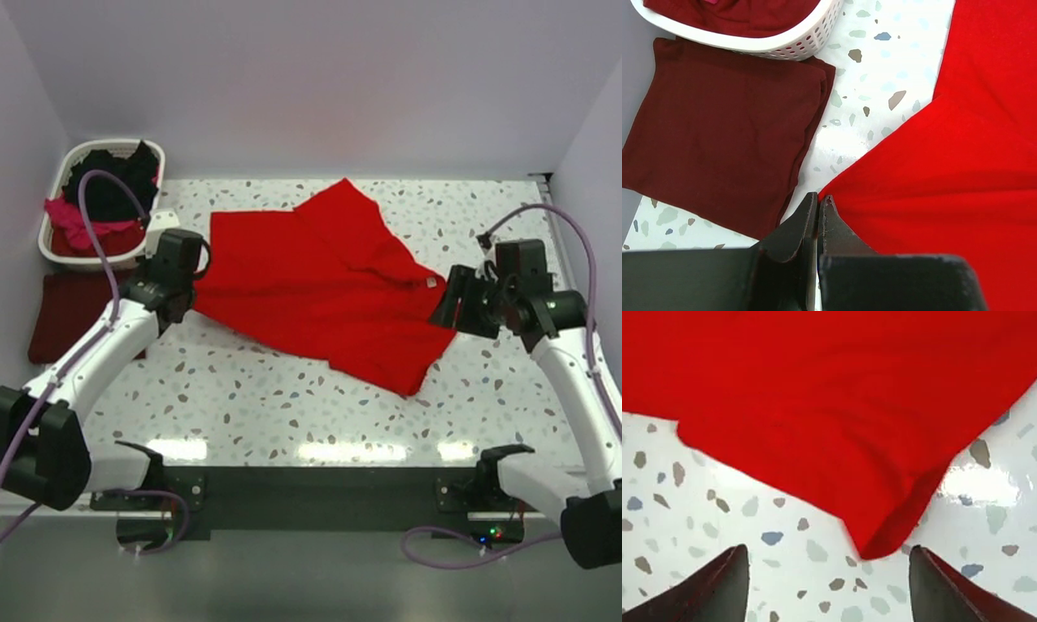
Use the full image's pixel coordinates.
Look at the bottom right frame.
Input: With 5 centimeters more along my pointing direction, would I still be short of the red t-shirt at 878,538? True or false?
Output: true
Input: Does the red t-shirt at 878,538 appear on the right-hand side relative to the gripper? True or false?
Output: true
